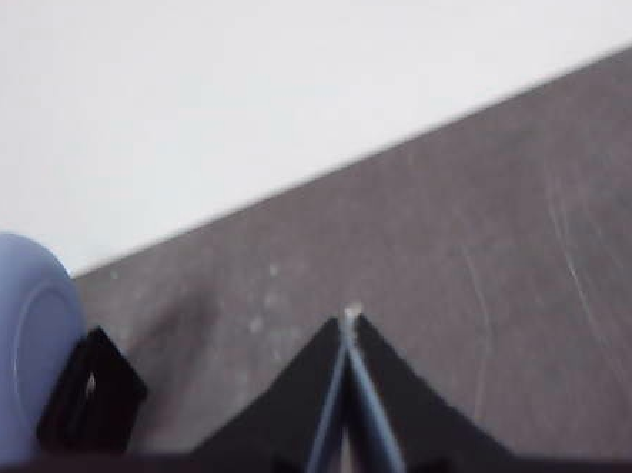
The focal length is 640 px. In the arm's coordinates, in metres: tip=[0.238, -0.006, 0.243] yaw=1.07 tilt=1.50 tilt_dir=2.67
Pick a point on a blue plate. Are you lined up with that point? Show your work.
Blue plate: at (3, 352)
Spot straight below the gripper: below the picture
Gap right in the picture ≈ -0.266 m
Gap up in the picture ≈ 0.218 m
Picture right, in the arm's axes = (cos(yaw), sin(yaw)) = (cos(1.07), sin(1.07)) = (0.480, 0.877)
Picture up, in the arm's axes = (-sin(yaw), cos(yaw)) = (-0.877, 0.480)
Move = gap right × picture right + gap up × picture up = -0.266 × (0.480, 0.877) + 0.218 × (-0.877, 0.480) = (-0.319, -0.129) m
New position = tip + move = (0.238, -0.006) + (-0.319, -0.129) = (-0.081, -0.135) m
Length of the move = √((-0.319)² + (-0.129)²) = 0.344 m
Lined up (within 0.02 m)? 0.344 ≥ 0.02, so no
